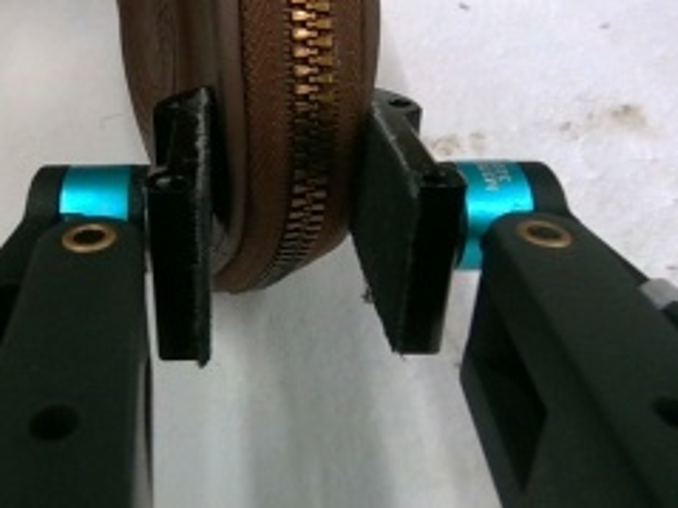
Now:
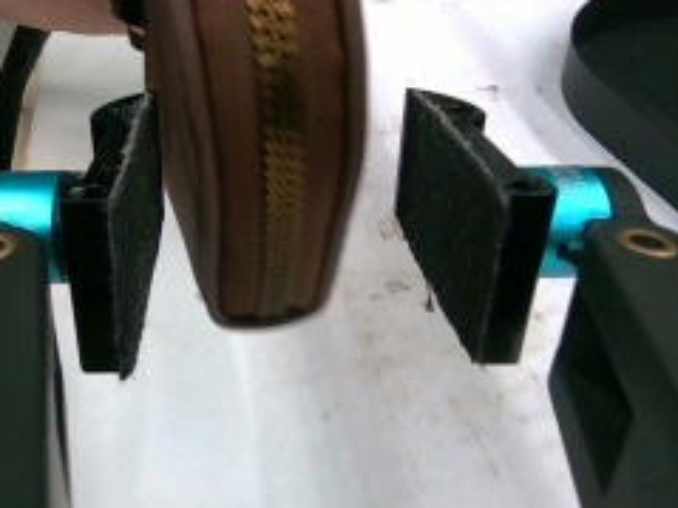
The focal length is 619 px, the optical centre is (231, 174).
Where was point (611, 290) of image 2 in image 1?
on the gripper
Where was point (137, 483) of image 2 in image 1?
out of view
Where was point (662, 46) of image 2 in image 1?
out of view
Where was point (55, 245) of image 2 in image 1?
on the gripper
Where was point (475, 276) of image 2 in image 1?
on the gripper
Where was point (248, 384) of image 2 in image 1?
out of view
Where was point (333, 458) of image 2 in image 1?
out of view
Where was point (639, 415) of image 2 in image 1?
on the gripper
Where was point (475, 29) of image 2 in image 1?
out of view
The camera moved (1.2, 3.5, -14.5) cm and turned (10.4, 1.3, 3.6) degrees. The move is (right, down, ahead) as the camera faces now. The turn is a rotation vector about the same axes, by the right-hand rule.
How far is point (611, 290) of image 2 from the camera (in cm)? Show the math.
Match in image 1: it moves with the camera, so can't triangulate
Estimated depth ~ 7.2 cm
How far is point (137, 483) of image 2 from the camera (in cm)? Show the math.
Match in image 1: out of view, so can't triangulate
Estimated depth ~ 20.4 cm
